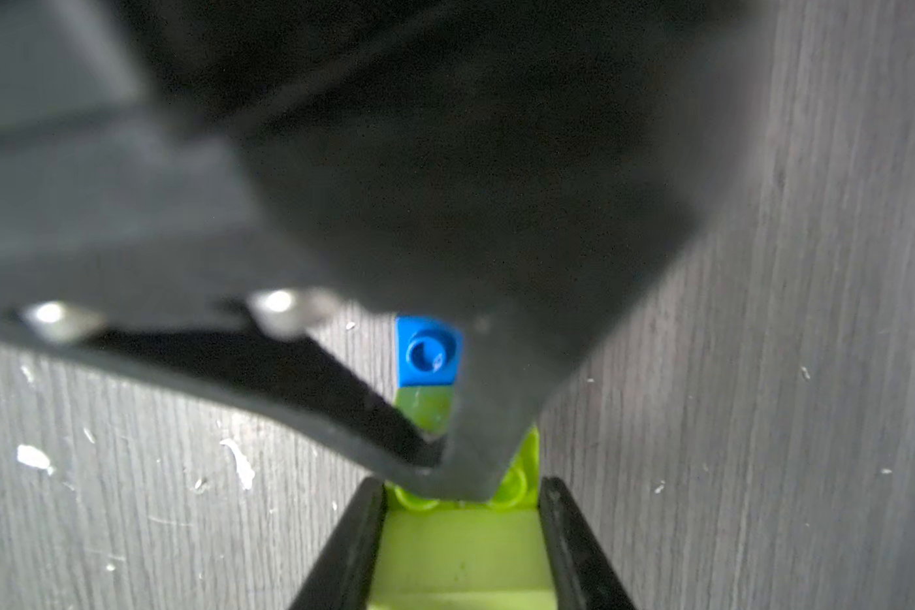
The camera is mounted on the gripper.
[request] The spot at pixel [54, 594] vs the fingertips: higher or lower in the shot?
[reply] lower
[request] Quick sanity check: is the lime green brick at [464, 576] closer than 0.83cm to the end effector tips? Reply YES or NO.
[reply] NO
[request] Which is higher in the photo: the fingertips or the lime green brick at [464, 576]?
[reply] the fingertips
